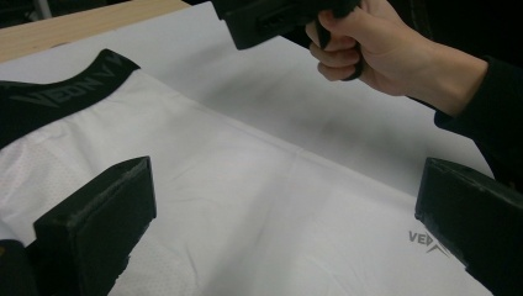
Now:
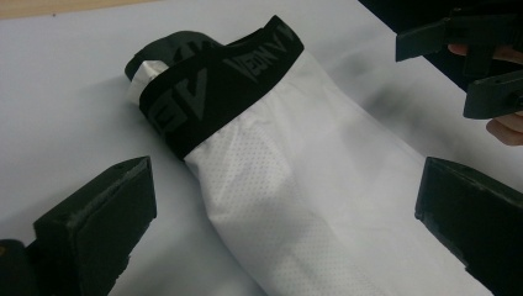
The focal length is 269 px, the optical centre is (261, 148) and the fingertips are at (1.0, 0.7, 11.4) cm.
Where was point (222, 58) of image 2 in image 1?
[10, 96]
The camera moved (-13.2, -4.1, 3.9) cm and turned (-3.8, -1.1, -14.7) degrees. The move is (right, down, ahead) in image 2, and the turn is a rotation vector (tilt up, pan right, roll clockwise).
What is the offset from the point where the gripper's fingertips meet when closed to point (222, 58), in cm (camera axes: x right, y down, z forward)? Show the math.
Same point in image 1: (10, 96)
Lens distortion: small
Without the rotation = (10, 96) rotated by (3.8, 1.1, 14.7) degrees = (38, 16)
Shift in x = 38 - 222 = -184 px
Pixels from centre = 38 - 261 = -223 px
Depth = (focal length · move right - pixels from centre · move ahead) / shift = (269 · (-13.2) - (-223) · 3.9) / (-184) = (-3550.8 - (-869.7)) / (-184) = -2681.1 / (-184) = 14.6 cm
Right of the camera = (x - centre x) · depth / focal length = (222 - 261) · 14.6 / 269 = -2.1 cm
Down from the camera = (y - centre y) · depth / focal length = (58 - 148) · 14.6 / 269 = -4.9 cm
Offset = (right, down, depth) - fingertips = (-2.1, -4.9, 14.6) - (1.0, 0.7, 11.4) = (-3.1, -5.6, 3.2) cm
Is that point where the fingertips would close? no
